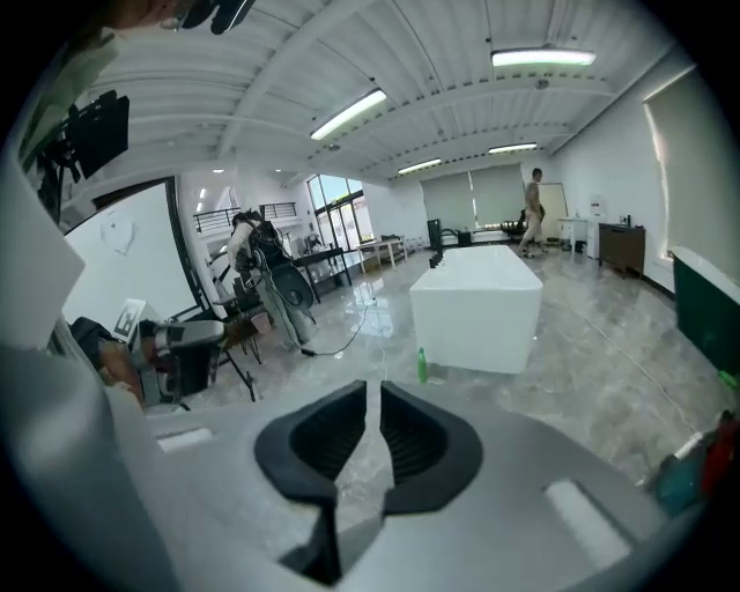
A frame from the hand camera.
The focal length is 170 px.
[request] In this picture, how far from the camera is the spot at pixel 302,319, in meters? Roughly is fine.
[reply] 1.74
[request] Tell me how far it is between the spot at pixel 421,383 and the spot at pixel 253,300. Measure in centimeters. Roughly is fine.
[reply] 275
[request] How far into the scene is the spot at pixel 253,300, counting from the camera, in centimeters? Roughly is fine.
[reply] 253
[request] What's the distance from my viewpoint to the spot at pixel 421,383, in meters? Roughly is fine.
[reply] 1.01
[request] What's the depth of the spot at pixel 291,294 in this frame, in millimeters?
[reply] 1529
